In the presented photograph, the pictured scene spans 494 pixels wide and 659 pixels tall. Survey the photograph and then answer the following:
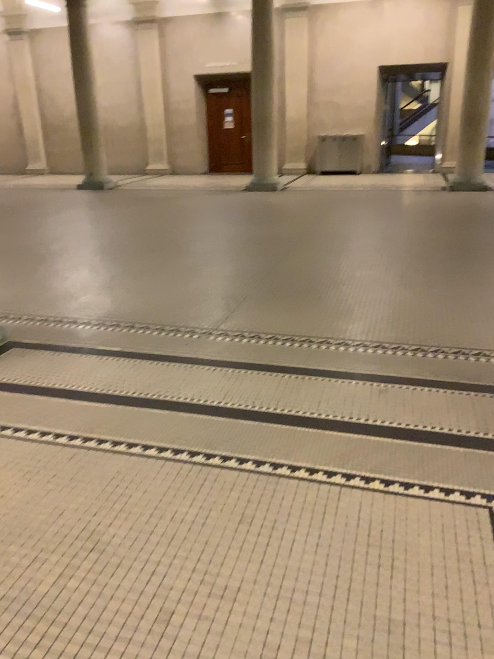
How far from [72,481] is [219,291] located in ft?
8.95

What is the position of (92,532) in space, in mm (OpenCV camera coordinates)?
(-584, 802, 2088)

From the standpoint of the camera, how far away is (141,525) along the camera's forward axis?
2.12 meters

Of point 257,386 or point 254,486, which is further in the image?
point 257,386

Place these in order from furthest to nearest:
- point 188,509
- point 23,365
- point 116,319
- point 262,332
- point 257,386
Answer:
1. point 116,319
2. point 262,332
3. point 23,365
4. point 257,386
5. point 188,509

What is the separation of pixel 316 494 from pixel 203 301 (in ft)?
8.78

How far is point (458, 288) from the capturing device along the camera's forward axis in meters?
4.69

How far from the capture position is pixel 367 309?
4414mm

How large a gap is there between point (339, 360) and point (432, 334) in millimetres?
820

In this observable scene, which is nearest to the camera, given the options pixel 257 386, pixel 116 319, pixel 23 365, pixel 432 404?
pixel 432 404

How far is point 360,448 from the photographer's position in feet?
8.44

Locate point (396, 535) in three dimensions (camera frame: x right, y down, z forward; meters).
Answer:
(0.56, 0.79, 2.03)

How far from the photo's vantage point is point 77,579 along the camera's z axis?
188 centimetres

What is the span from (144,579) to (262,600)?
413 millimetres

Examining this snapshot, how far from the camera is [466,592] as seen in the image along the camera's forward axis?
1.79 metres

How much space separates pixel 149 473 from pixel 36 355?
1.73 meters

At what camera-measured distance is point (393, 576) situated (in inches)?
73.1

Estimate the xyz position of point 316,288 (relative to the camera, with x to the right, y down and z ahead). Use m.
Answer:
(0.63, -0.30, 4.89)

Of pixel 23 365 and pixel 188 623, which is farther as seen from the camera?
pixel 23 365

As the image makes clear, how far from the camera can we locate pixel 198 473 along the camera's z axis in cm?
240

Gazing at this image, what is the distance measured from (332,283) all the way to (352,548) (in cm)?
326

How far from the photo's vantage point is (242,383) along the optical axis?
3.25 meters
